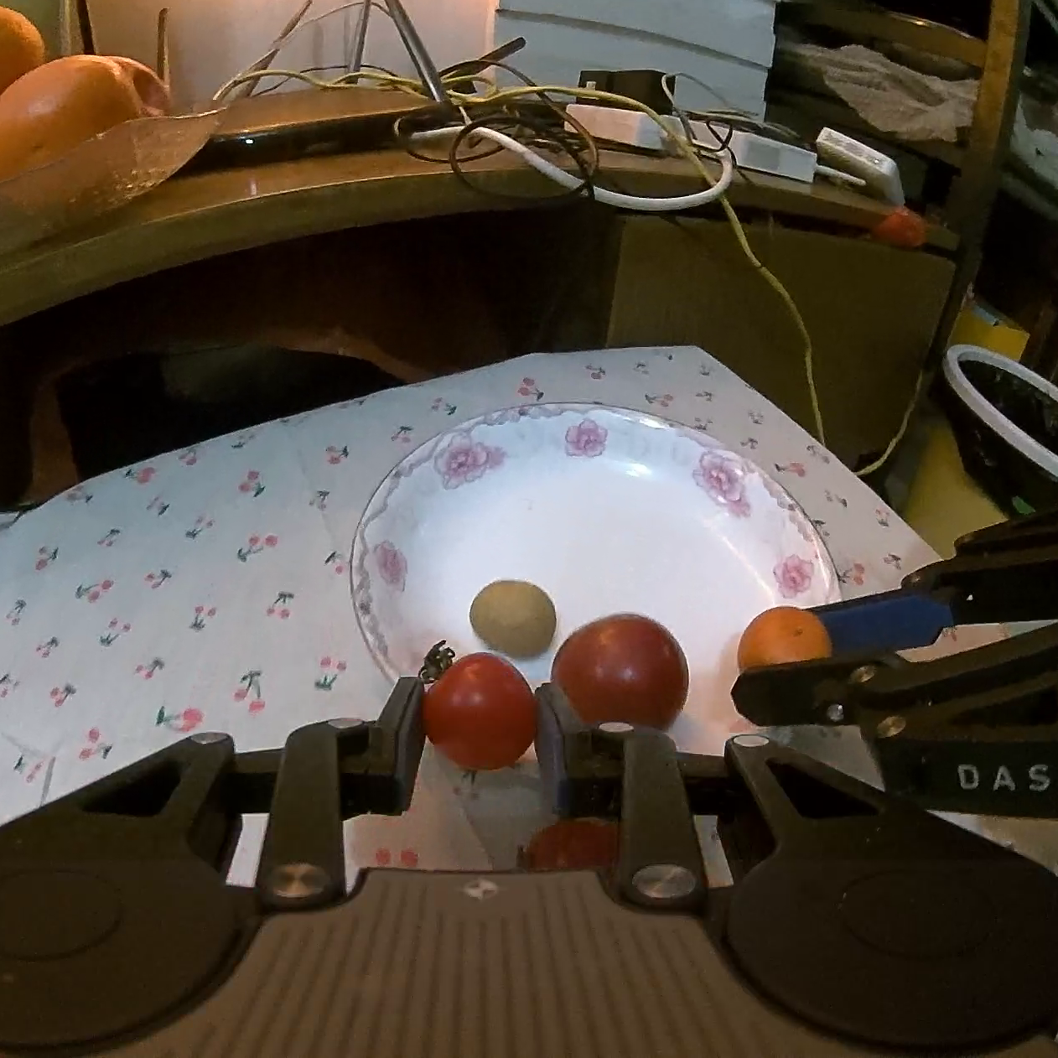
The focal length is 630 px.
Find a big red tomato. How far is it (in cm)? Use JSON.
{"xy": [481, 703], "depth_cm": 13.5}
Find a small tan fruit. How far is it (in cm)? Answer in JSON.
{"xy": [514, 617], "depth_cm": 20.9}
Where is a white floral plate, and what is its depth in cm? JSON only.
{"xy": [621, 510], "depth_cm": 27.2}
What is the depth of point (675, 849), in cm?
6.6
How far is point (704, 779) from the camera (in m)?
0.090
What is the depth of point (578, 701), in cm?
17.9
